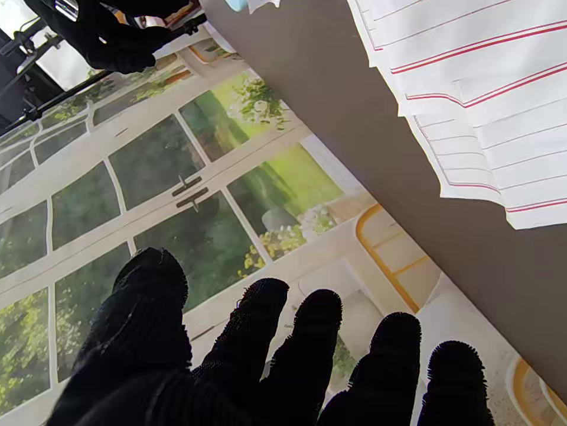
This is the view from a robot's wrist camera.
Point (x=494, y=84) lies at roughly 204 mm from the camera.
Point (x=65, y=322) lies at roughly 541 mm from the camera.
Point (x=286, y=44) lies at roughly 523 mm from the camera.
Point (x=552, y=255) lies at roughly 271 mm from the camera.
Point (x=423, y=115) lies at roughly 313 mm from the camera.
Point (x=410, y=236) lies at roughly 526 mm from the camera.
